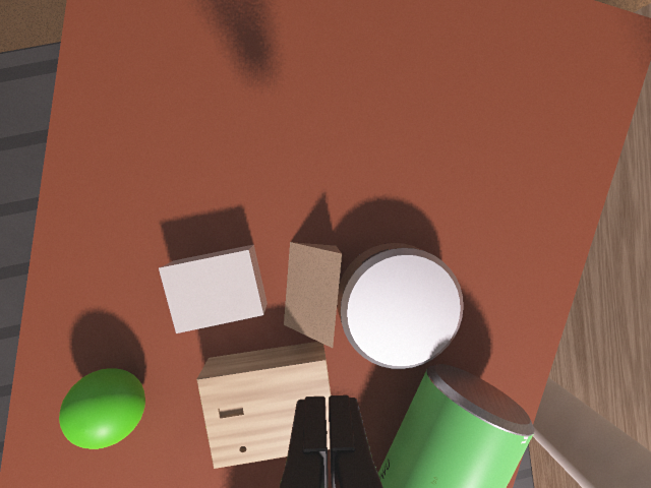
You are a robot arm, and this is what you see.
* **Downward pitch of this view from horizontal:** 81°
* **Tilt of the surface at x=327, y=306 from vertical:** 42°
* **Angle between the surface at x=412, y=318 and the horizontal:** 0°
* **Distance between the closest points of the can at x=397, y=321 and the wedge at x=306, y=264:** 0.4 cm
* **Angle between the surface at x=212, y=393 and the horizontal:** 0°
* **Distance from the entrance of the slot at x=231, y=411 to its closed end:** 0.3 cm
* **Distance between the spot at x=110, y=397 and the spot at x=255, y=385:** 9.1 cm
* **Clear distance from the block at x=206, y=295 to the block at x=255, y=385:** 3.2 cm
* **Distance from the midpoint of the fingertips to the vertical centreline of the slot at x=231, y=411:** 9.1 cm
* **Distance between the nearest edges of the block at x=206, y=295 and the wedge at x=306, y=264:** 1.3 cm
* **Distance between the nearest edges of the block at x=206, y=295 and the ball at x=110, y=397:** 4.8 cm
